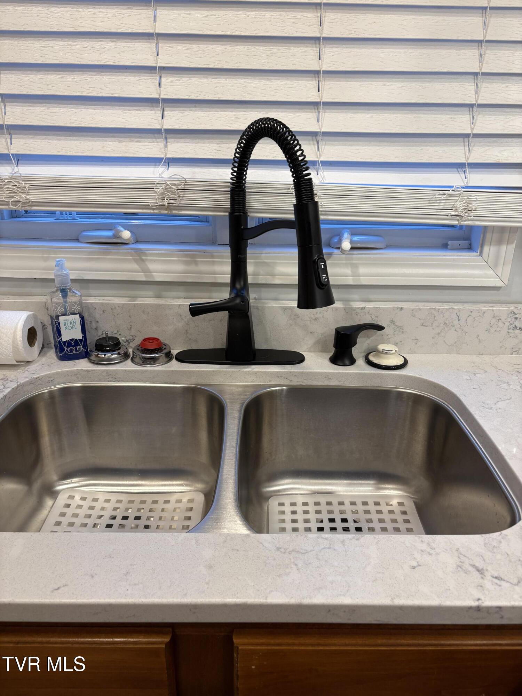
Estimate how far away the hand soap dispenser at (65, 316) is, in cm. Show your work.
Edge pixels: (59, 258), (72, 360)
Real span ≈ 20.0 cm
Span in the image = √((72 − 59)² + (360 − 258)²) = 103 px
Focal length ≈ 520 px
Depth = focal length × real span / span in the image = 520 × 20.0 / 103 = 101.0 cm
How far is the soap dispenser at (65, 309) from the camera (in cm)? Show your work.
Edge pixels: (59, 259), (72, 360)
Real span ≈ 20.0 cm
Span in the image = √((72 − 59)² + (360 − 259)²) = 102 px
Depth = focal length × real span / span in the image = 520 × 20.0 / 102 = 102.0 cm
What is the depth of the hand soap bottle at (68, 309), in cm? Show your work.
Edge pixels: (59, 258), (72, 360)
Real span ≈ 20.0 cm
Span in the image = √((72 − 59)² + (360 − 258)²) = 103 px
Depth = focal length × real span / span in the image = 520 × 20.0 / 103 = 101.0 cm
